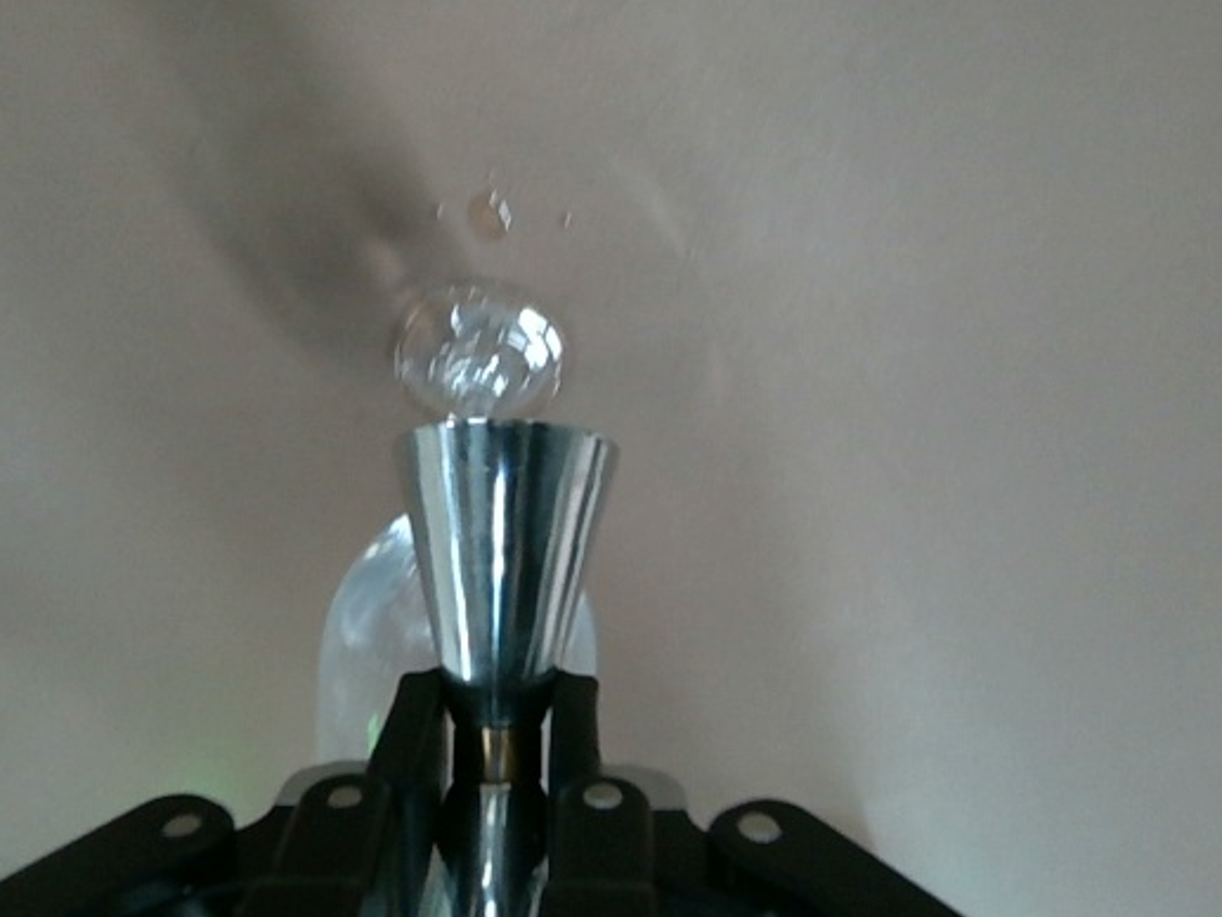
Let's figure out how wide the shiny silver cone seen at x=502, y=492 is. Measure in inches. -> about 1.1 in
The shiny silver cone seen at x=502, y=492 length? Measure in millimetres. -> about 41 mm
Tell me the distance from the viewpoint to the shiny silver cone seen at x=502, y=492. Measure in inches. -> about 5.6 in
